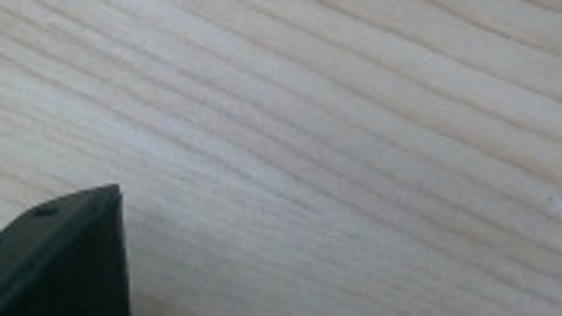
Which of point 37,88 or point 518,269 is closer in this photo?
point 518,269

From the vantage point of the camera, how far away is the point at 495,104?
0.117 meters

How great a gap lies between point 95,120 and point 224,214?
0.095ft

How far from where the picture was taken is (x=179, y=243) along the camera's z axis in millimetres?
108

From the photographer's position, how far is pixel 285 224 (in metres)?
0.109

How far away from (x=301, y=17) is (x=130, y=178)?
43 millimetres

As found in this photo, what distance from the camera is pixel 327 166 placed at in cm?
11.3

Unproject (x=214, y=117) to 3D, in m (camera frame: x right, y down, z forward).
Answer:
(-0.011, -0.007, 0.120)

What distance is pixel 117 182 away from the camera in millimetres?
115

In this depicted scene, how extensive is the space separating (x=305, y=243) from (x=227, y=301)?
1.4cm

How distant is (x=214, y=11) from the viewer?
0.433ft

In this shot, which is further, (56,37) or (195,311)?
(56,37)

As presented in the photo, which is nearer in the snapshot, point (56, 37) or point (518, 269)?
point (518, 269)

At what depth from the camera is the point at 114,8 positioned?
134mm

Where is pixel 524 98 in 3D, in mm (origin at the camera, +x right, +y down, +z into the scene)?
(41, -10, 117)

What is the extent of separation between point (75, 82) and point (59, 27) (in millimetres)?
13

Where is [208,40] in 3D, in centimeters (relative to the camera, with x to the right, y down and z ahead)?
(-1.3, -2.1, 12.9)

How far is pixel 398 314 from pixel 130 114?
56mm

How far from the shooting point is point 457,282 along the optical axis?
3.98 inches

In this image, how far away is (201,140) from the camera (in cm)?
11.8
